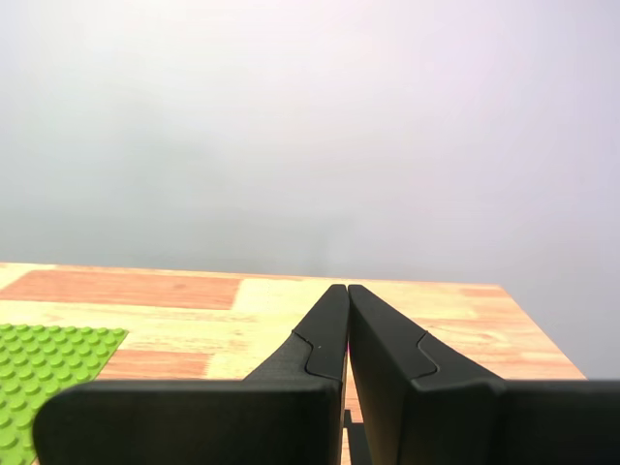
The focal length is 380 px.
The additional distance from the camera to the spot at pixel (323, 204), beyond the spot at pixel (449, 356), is nine hundred forty-six millimetres.
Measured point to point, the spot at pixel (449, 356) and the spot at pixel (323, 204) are nine hundred fifty millimetres apart.
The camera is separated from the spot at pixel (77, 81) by nine hundred six millimetres.
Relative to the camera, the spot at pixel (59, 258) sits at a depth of one thousand sixty-three millimetres.
